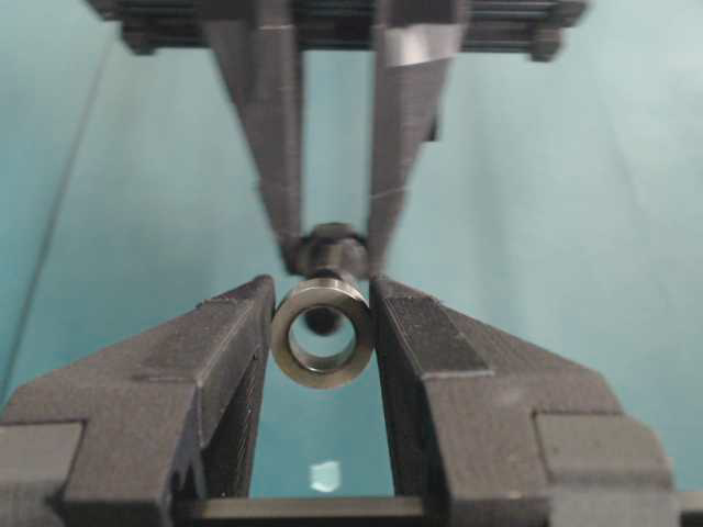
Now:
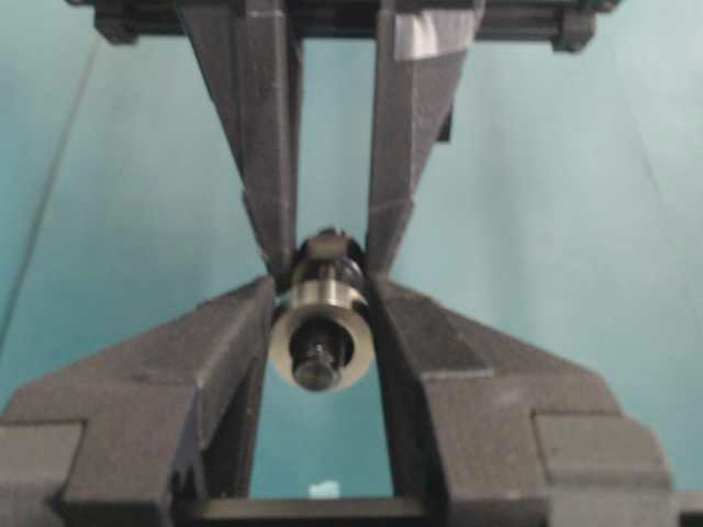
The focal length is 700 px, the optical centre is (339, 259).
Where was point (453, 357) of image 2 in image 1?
on the gripper
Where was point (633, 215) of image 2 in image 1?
[613, 216]
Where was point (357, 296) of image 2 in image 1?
moved
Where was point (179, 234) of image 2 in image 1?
[186, 234]
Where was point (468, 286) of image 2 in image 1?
[458, 282]
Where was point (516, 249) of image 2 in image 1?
[503, 248]
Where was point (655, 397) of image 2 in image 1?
[632, 385]
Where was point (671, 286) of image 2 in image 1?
[648, 281]
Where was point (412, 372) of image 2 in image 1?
on the gripper
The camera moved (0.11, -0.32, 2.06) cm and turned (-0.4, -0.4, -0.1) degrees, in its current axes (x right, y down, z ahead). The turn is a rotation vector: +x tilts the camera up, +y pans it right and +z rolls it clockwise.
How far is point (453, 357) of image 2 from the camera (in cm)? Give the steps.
In image 1: it moves with the camera, so can't triangulate
Depth ≈ 10.0 cm
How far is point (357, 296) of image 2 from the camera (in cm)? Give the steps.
In image 1: it moved, so can't triangulate
Depth ≈ 14.6 cm
